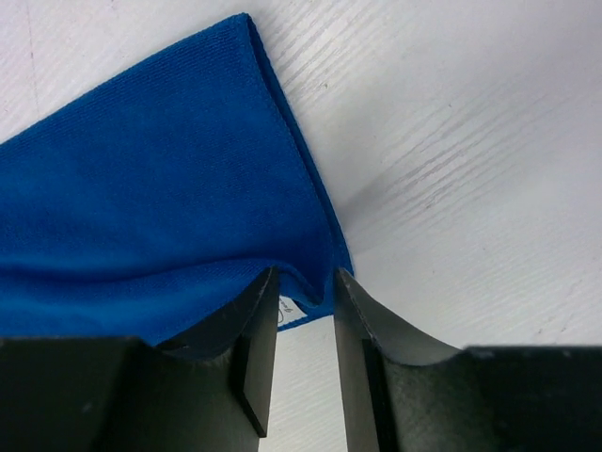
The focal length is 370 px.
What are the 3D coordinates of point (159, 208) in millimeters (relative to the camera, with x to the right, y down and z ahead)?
(-76, -12, 187)

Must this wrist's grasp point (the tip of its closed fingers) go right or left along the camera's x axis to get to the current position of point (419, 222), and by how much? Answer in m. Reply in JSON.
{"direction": "right", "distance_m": 0.054}

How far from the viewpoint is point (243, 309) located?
10.0 centimetres

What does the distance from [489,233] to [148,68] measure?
172 mm

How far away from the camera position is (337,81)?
156 mm

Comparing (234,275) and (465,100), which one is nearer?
(465,100)

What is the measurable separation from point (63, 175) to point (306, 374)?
0.551 ft

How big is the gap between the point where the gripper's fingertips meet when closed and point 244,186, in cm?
5.6

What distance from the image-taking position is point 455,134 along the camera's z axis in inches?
6.23

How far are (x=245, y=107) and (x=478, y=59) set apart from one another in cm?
9.9

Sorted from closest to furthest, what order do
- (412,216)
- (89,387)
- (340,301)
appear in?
(89,387) < (340,301) < (412,216)

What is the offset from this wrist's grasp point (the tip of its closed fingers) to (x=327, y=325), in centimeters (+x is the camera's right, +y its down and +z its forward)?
(1.2, 3.3, 5.1)

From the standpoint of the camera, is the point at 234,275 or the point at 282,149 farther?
the point at 234,275

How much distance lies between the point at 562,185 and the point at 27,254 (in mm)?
275

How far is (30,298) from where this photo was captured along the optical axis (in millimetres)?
216

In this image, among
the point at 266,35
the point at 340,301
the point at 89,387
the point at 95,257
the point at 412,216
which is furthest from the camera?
the point at 95,257

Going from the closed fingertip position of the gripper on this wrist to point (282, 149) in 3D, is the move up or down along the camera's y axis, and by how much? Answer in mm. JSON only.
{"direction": "up", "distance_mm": 55}

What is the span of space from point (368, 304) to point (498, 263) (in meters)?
0.103

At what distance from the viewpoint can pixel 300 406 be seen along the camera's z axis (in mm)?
223

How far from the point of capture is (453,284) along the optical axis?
0.183 meters

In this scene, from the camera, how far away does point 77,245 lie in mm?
200

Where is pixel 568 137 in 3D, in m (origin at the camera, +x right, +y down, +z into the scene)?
(0.109, -0.040, 0.154)

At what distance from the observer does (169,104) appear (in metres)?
0.167

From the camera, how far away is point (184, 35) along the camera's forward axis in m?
0.157

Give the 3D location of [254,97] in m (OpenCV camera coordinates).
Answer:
(-0.024, -0.059, 0.161)

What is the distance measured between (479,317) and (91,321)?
0.727 ft

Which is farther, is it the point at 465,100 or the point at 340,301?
the point at 465,100
